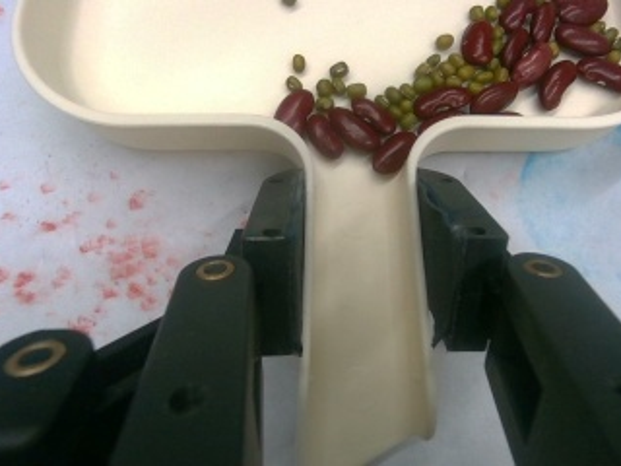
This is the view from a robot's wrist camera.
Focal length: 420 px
Question: Do you see a cream dustpan anywhere? (Y/N)
Answer: Y

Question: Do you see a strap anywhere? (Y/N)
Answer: N

Question: Estimate how far from the lens pixel (272, 377) is. No need to be exact. Say it as you would aloud.
Answer: ten centimetres

